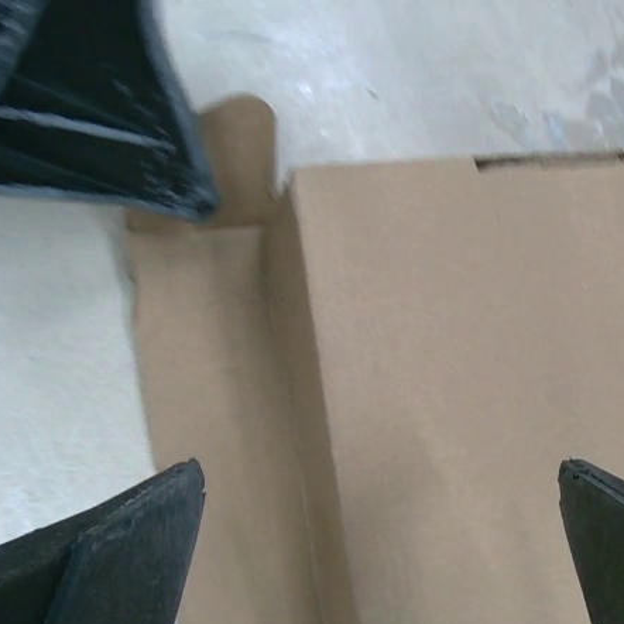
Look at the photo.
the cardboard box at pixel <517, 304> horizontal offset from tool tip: 4.4 centimetres right
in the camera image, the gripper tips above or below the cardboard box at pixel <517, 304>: below
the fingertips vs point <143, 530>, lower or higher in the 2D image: higher
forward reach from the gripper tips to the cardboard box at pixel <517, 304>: 6.6 centimetres
